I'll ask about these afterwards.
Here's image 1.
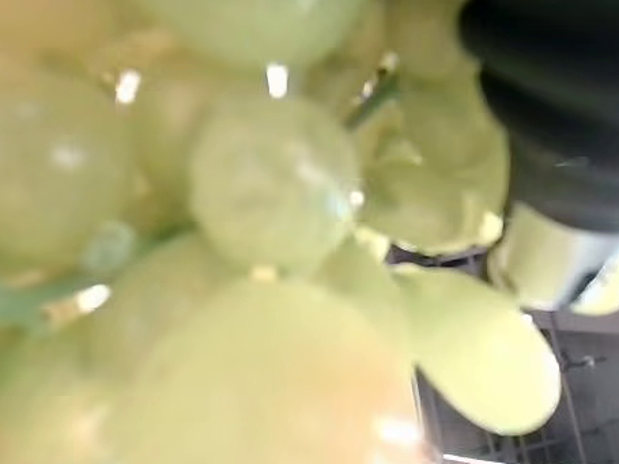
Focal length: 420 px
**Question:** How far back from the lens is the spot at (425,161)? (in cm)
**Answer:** 9.1

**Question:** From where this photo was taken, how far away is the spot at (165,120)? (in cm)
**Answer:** 6.7

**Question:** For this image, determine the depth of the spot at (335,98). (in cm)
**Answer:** 8.4

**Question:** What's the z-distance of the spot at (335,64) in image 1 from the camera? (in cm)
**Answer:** 8.1

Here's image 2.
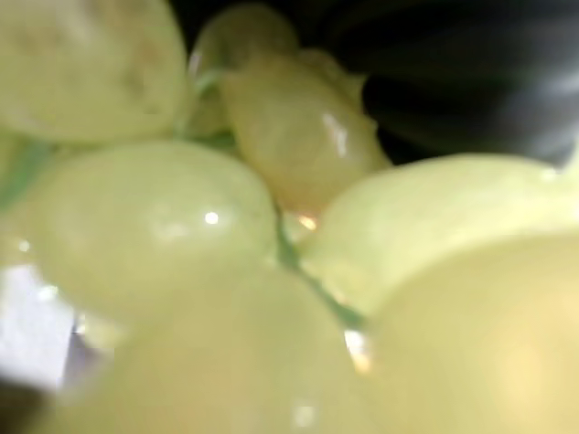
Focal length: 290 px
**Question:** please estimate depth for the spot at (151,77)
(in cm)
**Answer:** 7.0

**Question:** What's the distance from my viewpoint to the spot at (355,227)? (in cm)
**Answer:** 8.0

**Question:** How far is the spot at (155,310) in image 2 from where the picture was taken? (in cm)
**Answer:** 6.1

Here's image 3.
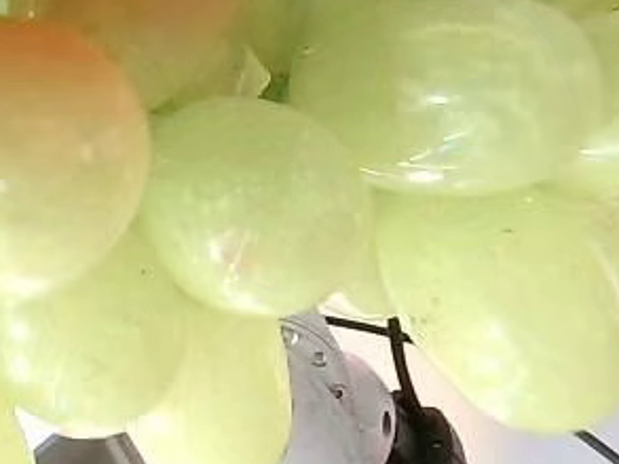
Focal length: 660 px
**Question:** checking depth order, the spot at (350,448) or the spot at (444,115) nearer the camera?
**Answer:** spot at (444,115)

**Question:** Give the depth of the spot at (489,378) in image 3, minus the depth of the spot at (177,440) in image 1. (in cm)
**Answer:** 2.2

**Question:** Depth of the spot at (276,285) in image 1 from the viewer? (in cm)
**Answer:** 6.7

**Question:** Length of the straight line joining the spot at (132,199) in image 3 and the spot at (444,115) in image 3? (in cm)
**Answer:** 3.2

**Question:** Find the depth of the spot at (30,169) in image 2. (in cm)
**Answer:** 7.0

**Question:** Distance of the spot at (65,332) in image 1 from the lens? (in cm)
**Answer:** 7.6

